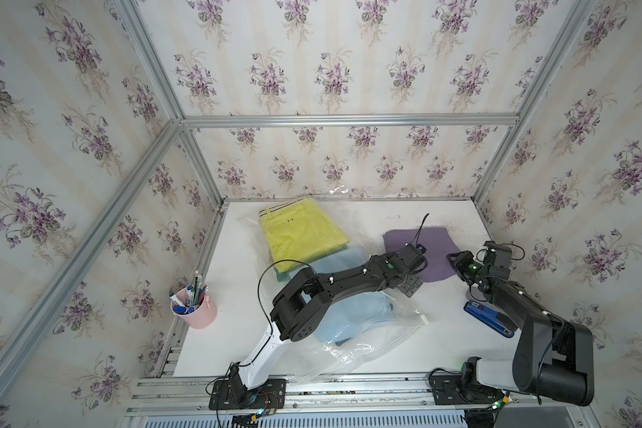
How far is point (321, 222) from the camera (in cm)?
100.3
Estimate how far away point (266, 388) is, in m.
0.747
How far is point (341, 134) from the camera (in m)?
1.041
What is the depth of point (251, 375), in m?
0.610
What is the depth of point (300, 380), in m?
0.690
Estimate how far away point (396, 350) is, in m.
0.809
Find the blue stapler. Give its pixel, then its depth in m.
(489, 318), 0.871 m
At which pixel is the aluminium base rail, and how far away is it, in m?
(385, 404), 0.740 m
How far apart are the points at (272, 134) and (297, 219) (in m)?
0.336
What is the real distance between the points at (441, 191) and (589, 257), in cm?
61.1
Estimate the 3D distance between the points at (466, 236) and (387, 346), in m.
0.573
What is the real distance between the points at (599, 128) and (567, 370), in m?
0.654
